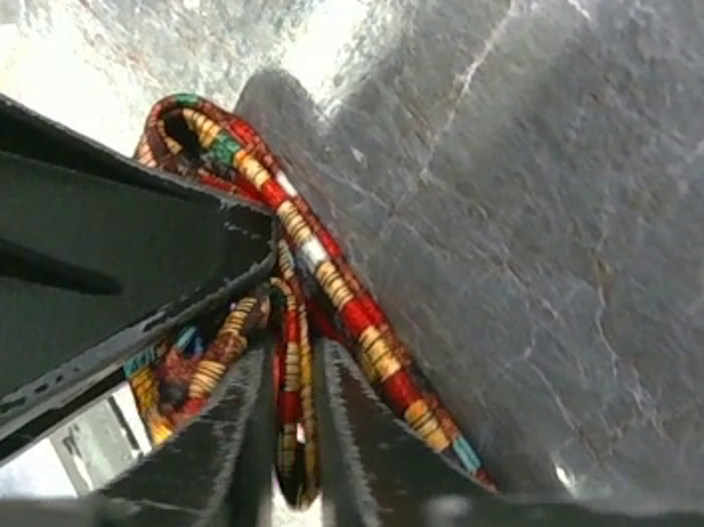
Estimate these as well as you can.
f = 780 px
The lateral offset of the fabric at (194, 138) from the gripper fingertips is 2.0 cm left.
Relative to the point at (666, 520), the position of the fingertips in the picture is higher.
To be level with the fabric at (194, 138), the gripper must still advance 3.7 cm.
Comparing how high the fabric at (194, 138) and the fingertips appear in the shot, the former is higher.
